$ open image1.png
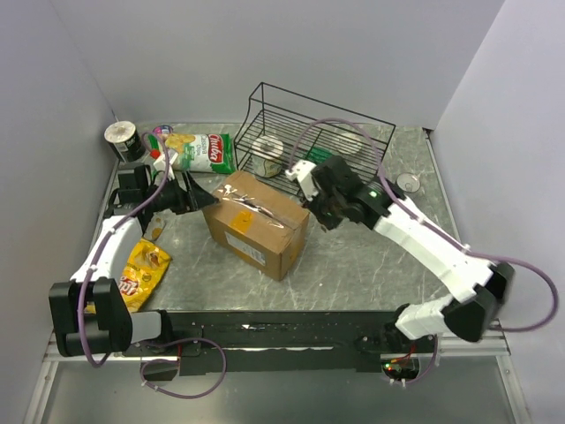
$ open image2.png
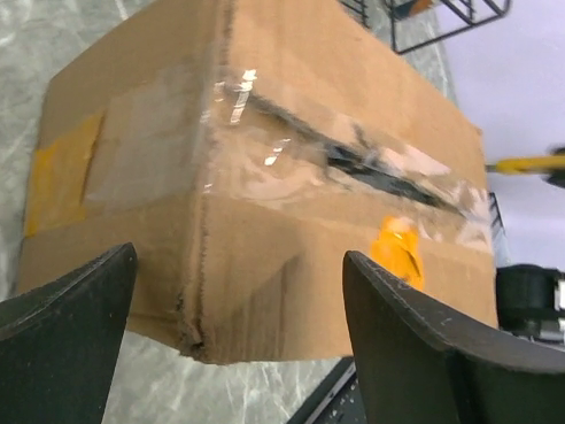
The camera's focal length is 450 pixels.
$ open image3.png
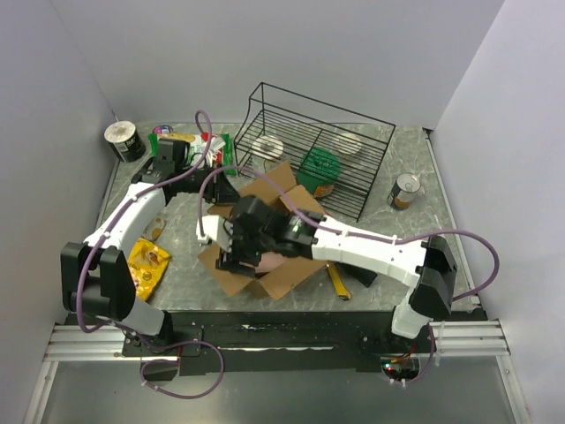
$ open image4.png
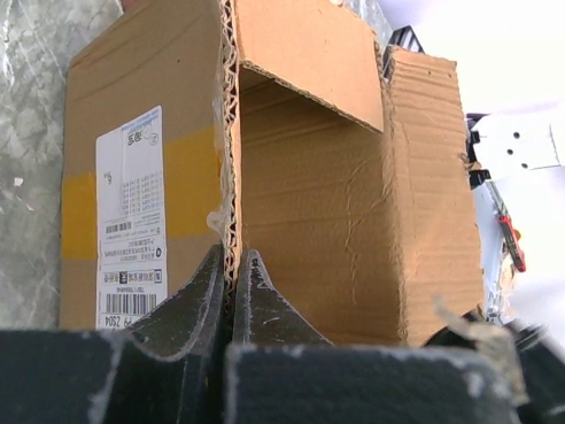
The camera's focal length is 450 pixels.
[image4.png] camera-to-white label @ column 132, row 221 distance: 23 cm
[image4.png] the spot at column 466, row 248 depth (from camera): 32 cm
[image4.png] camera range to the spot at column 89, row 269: 27 cm
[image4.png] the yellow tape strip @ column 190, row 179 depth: 20 cm
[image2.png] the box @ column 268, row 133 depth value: 16 cm
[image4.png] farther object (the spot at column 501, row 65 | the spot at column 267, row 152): the spot at column 501, row 65
